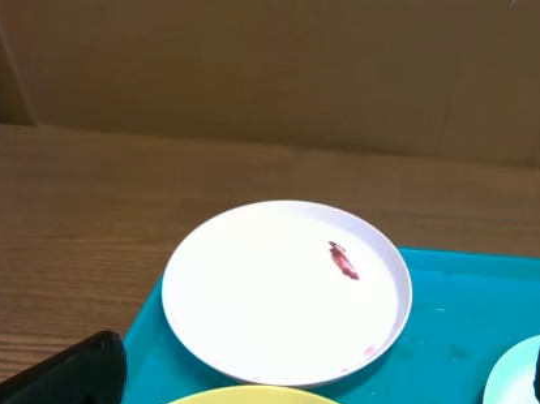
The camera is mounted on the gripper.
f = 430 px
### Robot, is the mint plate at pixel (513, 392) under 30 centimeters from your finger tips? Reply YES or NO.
YES

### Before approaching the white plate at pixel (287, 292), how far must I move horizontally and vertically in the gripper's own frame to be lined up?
3.5 centimeters to the left; 14.0 centimeters down

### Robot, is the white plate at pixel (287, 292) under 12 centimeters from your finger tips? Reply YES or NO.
NO

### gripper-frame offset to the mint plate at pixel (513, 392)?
11.8 centimeters to the right; 15.8 centimeters down; 12.1 centimeters forward

